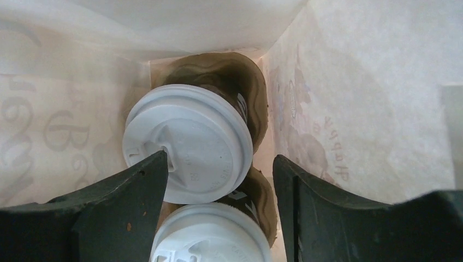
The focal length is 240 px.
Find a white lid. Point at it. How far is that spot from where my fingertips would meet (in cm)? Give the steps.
Where the fingertips would meet: pixel (219, 158), depth ≈ 14.9 cm
White lid: pixel (184, 122), depth ≈ 15.0 cm
Ahead = object depth − fingertip depth = 15.0 − 14.9 = 0.1 cm
Right of the fingertips ≈ -2.3 cm
Down from the fingertips ≈ -2.3 cm
Distance = √(ahead² + right² + down²) = √(0.1² + (-2.3)² + (-2.3)²) = 3.3 cm
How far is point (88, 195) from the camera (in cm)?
8.1
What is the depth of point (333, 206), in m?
0.066
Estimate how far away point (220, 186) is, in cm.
15.8
